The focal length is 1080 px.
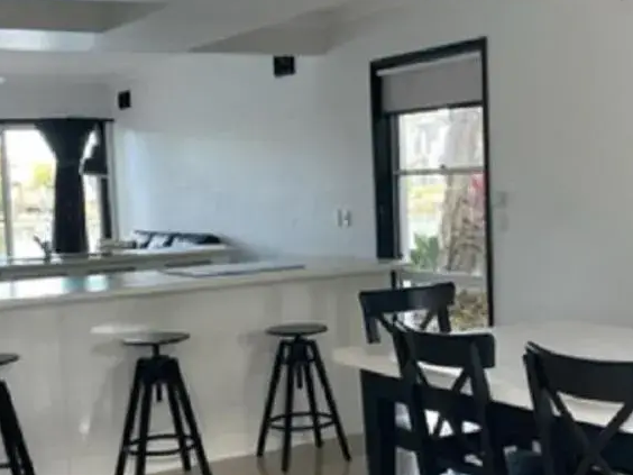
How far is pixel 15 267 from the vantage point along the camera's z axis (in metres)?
7.33

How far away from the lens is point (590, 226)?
561 cm

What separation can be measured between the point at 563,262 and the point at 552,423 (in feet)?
11.0

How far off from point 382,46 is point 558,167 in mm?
1858

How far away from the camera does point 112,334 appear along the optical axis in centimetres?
493

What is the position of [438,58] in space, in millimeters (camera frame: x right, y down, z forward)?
(749, -1094, 6690)

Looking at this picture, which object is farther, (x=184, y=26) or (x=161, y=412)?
(x=184, y=26)

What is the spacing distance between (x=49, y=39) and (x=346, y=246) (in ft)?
8.02

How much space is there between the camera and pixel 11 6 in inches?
266

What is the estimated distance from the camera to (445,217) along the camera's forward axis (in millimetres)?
6914

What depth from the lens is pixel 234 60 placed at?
895 cm

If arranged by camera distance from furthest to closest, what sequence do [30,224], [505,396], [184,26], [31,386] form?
[30,224]
[184,26]
[31,386]
[505,396]

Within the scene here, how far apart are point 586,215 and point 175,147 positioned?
5.26 m

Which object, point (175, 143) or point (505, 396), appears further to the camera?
point (175, 143)

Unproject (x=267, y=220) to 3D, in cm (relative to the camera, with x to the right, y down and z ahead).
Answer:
(-39, -13, 863)

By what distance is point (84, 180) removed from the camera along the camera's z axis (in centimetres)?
1141

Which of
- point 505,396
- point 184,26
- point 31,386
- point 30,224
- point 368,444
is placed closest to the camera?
point 505,396

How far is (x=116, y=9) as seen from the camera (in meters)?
7.07

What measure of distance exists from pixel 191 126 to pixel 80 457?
17.3 feet

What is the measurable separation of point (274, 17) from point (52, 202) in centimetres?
582

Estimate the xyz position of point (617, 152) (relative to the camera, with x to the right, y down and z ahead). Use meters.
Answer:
(1.51, -0.42, 5.41)

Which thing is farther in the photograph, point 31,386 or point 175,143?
point 175,143

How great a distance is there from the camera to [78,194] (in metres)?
11.2
